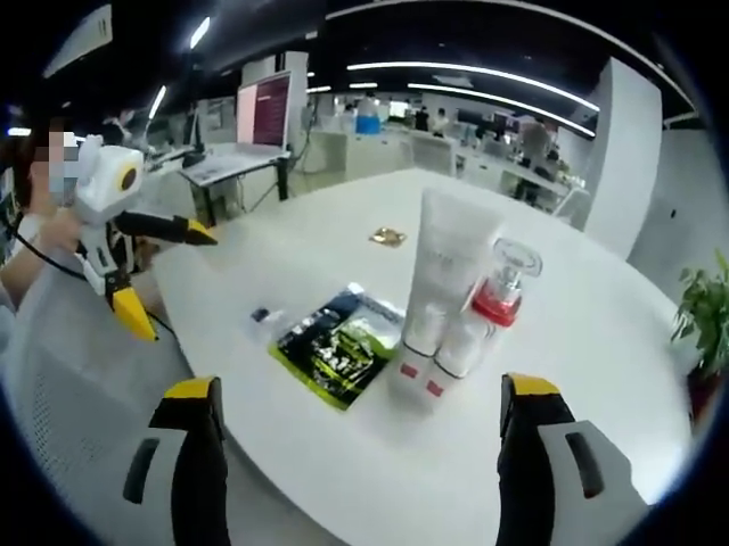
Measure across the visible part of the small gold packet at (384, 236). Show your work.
Actual span: about 6.7 cm
Edges: (372, 233), (403, 241)
Span in pixels = sqrt((403 - 372)^2 + (241 - 233)^2) = 32 px
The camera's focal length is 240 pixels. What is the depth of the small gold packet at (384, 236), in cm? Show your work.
Distance = focal length * actual span / span in pixels = 240 * 6.7 / 32 = 50.2 cm
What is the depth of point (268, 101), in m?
0.522
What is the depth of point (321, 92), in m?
4.430
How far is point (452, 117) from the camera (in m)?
4.381
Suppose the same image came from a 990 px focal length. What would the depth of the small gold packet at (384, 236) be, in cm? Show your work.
Distance = focal length * actual span / span in pixels = 990 * 6.7 / 32 = 207.3 cm
